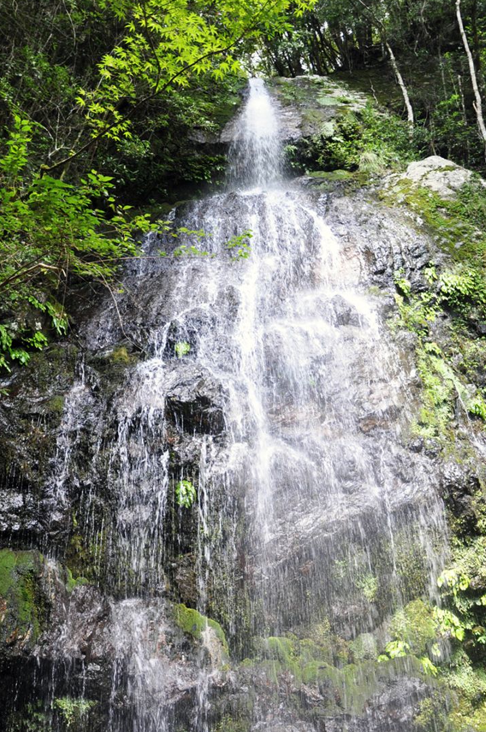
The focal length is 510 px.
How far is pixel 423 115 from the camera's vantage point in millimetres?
15644

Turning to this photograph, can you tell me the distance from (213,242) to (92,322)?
10.9 feet

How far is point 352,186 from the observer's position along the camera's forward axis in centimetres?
1239

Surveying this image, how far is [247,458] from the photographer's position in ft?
23.4

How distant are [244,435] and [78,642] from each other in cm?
337

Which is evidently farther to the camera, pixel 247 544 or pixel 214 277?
pixel 214 277

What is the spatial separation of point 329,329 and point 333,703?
17.9 ft

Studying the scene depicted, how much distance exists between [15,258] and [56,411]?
2203mm

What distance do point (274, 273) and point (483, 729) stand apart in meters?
7.68

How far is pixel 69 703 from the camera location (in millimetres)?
5117

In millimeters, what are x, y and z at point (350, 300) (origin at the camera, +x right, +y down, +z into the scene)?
(1875, -1142, 9222)

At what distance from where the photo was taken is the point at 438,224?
10.5 meters

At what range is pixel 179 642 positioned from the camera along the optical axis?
568 centimetres

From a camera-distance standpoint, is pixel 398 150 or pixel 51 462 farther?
pixel 398 150

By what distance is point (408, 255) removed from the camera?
31.8 feet

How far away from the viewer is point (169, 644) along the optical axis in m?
5.66

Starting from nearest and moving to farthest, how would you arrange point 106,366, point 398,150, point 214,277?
1. point 106,366
2. point 214,277
3. point 398,150

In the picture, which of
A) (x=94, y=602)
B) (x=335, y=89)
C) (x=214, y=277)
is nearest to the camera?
(x=94, y=602)

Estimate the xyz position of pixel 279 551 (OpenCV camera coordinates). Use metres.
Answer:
(0.46, 2.35, 6.43)

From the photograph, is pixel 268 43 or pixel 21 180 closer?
pixel 21 180

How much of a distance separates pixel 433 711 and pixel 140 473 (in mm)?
4425

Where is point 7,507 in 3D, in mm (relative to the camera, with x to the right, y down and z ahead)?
(-3023, 1822, 6410)

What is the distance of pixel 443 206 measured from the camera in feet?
35.8
